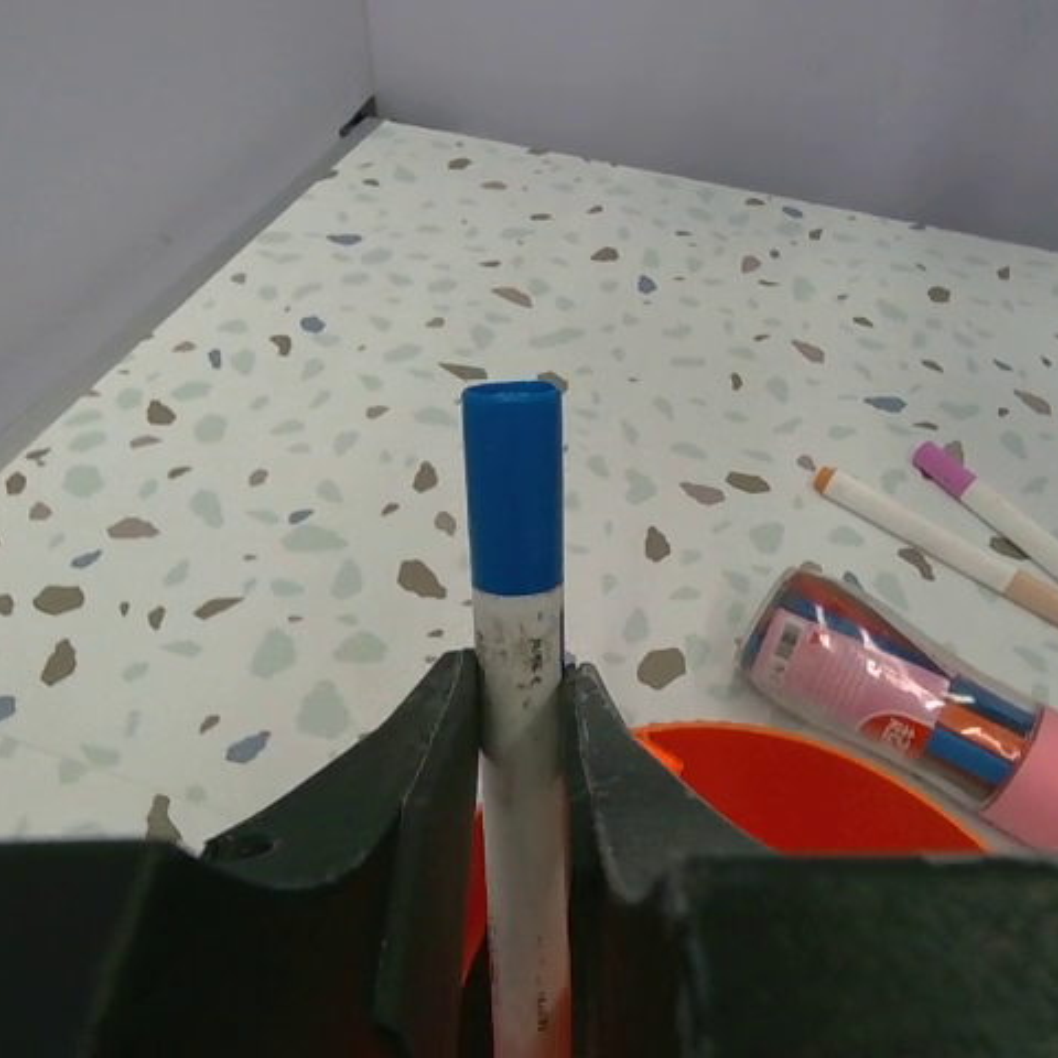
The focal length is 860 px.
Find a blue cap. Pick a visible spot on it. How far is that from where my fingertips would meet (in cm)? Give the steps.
Where the fingertips would meet: at (521, 678), depth ≈ 14.8 cm
Blue cap: at (508, 417), depth ≈ 12.4 cm
Forward = object depth − fingertip depth = 12.4 − 14.8 = -2.4 cm
Right of the fingertips ≈ -0.1 cm
Down from the fingertips ≈ -4.1 cm
Total distance = √(forward² + right² + down²) = √((-2.4)² + (-0.1)² + (-4.1)²) = 4.8 cm
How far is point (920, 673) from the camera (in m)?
0.280
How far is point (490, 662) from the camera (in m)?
0.135
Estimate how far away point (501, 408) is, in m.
0.124
